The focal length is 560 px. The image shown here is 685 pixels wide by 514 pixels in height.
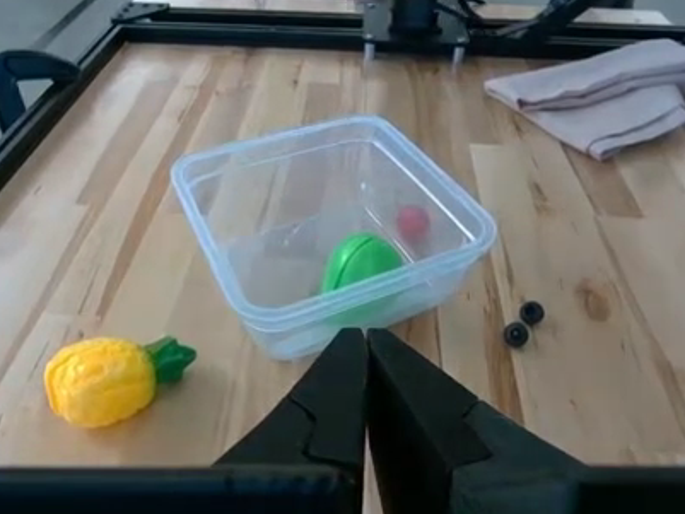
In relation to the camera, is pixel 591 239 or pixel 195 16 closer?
pixel 591 239

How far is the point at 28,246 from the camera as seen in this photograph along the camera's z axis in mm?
410

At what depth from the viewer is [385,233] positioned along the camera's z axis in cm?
43.3

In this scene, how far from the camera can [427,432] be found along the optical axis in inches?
2.59

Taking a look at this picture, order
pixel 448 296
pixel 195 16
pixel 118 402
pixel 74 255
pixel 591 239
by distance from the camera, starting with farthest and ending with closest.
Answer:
pixel 195 16
pixel 591 239
pixel 74 255
pixel 448 296
pixel 118 402

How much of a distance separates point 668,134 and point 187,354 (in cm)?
50.6

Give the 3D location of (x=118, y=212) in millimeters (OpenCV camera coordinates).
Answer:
(-182, -36, 442)

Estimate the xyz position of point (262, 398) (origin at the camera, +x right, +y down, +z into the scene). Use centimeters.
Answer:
(-4.7, 8.3, 32.2)

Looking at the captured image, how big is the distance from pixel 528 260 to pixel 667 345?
0.105m

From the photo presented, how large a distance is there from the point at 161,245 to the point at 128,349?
5.26 inches

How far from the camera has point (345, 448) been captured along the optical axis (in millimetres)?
61

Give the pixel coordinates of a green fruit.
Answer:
[362,265]

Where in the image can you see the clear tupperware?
(337, 233)

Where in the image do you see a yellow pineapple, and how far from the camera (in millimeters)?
[106, 379], 285 millimeters

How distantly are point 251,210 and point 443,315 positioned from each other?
6.99 inches

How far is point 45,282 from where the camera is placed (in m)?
0.383

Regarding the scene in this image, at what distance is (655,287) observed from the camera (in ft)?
1.303

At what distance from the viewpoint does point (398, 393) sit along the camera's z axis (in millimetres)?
78

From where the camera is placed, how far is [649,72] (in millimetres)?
574

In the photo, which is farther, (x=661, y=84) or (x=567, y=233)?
(x=661, y=84)
